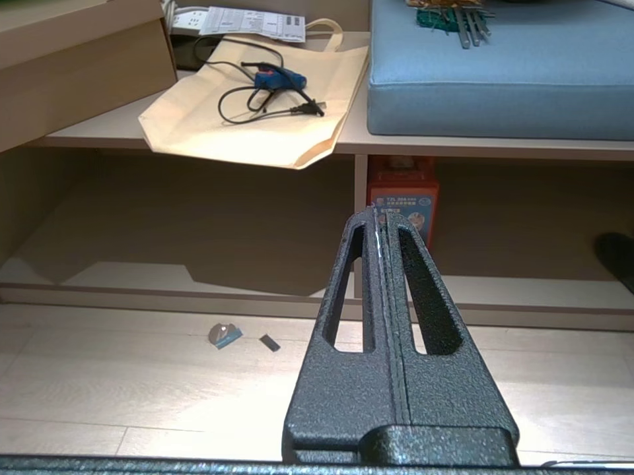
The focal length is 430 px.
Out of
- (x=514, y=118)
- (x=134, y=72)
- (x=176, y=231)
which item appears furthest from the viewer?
(x=176, y=231)

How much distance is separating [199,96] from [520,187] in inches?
31.56

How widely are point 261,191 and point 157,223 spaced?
259mm

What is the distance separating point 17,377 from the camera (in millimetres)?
868

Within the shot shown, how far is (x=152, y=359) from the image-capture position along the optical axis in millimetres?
874

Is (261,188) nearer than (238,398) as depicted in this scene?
No

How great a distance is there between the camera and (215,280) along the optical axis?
920 millimetres

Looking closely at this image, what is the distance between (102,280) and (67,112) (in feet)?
1.249

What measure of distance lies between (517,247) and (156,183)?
91.0cm

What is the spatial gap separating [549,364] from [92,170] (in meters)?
1.223

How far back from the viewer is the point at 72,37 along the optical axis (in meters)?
0.657

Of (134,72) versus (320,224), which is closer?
(134,72)

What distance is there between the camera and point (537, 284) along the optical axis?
0.864m

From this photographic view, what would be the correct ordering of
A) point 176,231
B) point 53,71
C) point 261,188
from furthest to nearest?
point 261,188 → point 176,231 → point 53,71

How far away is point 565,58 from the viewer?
601 millimetres

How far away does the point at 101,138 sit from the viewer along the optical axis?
0.683 meters

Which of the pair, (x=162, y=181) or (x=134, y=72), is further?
(x=162, y=181)

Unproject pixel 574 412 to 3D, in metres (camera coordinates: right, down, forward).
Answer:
(0.460, 0.314, 0.741)

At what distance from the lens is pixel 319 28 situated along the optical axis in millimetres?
976

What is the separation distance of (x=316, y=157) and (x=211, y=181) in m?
0.613

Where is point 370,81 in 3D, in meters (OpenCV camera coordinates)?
(0.077, -0.221, 0.610)

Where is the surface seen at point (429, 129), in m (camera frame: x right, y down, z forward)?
(0.166, -0.159, 0.629)

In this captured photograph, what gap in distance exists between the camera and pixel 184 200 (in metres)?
1.110
